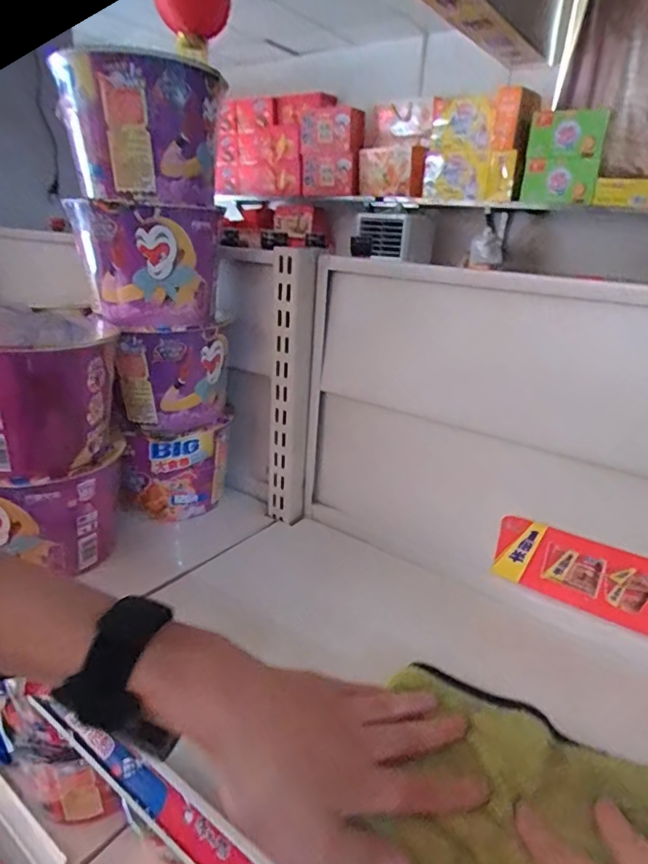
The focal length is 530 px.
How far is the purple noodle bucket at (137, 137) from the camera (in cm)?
41.4
